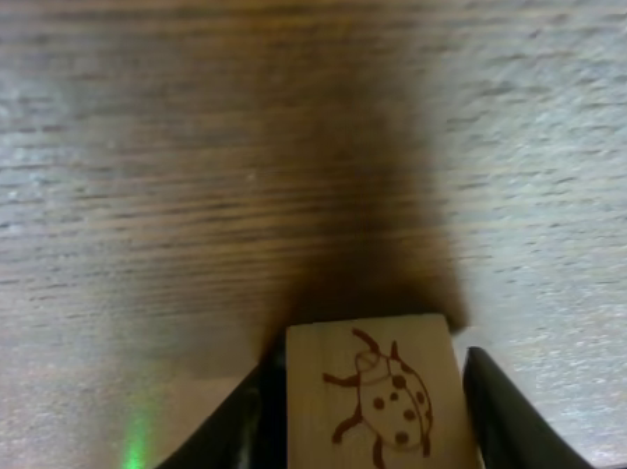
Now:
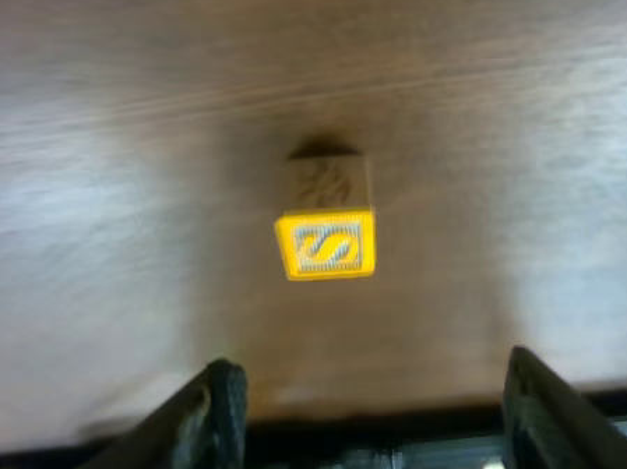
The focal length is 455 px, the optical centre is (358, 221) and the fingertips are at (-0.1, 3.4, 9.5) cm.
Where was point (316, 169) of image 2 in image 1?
[360, 350]
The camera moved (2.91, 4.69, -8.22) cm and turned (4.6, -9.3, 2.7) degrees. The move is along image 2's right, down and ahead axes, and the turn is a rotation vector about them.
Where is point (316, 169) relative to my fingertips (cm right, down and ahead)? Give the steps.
Match in image 1: (360, 350)
Lens distortion: small
Without the rotation = (360, 350) rotated by (-4.6, 9.3, -2.7) degrees = (443, 391)
Disparity in y = 391 - 169 = 222 px
Pixels from centre = 391 - 221 = 170 px
Depth = (focal length * move down - pixels from centre * move ahead) / disparity = (455 * 4.69 - 170 * (-8.22)) / 222 = (2133.95 - (-1397.4)) / 222 = 3531.35 / 222 = 15.9 cm
Right of the camera = (x - centre x) * depth / focal length = (316 - 358) * 15.9 / 455 = -1.5 cm
Down from the camera = (y - centre y) * depth / focal length = (169 - 221) * 15.9 / 455 = -1.8 cm
From the fingertips = (right, down, depth) - fingertips = (-1.5, -1.8, 15.9) - (-0.1, 3.4, 9.5) = (-1.4, -5.2, 6.4) cm
If I closed now, would that point be between the fingertips? no
